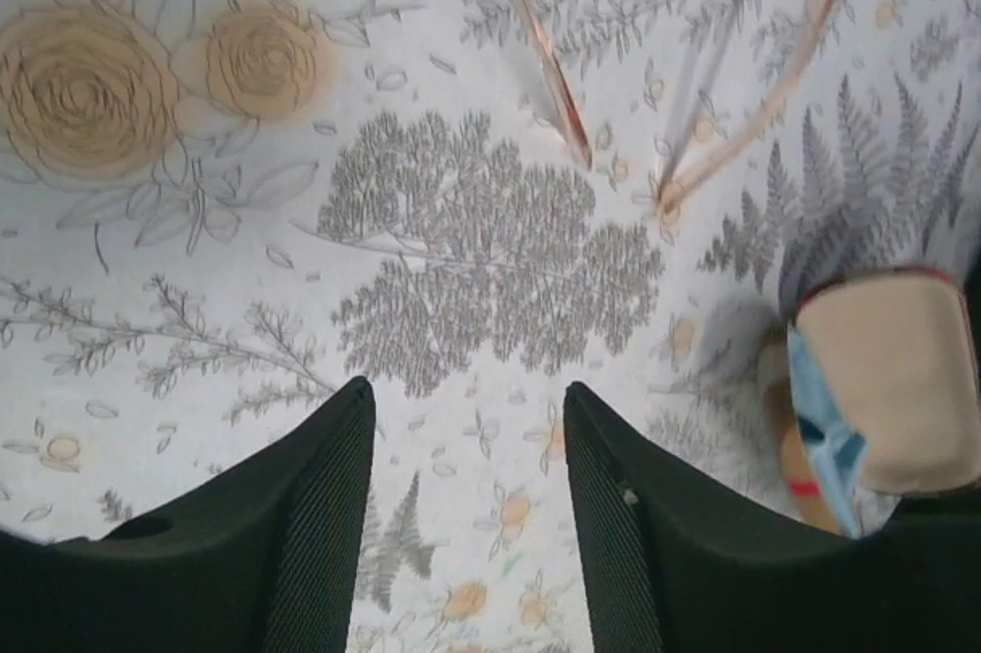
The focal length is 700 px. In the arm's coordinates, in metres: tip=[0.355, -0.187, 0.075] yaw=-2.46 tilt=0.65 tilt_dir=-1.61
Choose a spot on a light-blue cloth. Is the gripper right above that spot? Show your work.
Light-blue cloth: pixel (826, 458)
Where the gripper would land: (368, 287)
Gap right in the picture ≈ 0.158 m
Gap up in the picture ≈ -0.079 m
Picture right, in the arm's axes = (cos(yaw), sin(yaw)) = (cos(-2.46), sin(-2.46)) = (-0.777, -0.630)
Picture up, in the arm's axes = (-sin(yaw), cos(yaw)) = (0.630, -0.777)
Move = gap right × picture right + gap up × picture up = 0.158 × (-0.777, -0.630) + (-0.079) × (0.630, -0.777) = (-0.173, -0.038) m
New position = tip + move = (0.355, -0.187) + (-0.173, -0.038) = (0.182, -0.225) m
Distance to move = √((-0.173)² + (-0.038)²) = 0.177 m
Lined up (within 0.02 m)? 0.177 ≥ 0.02, so no
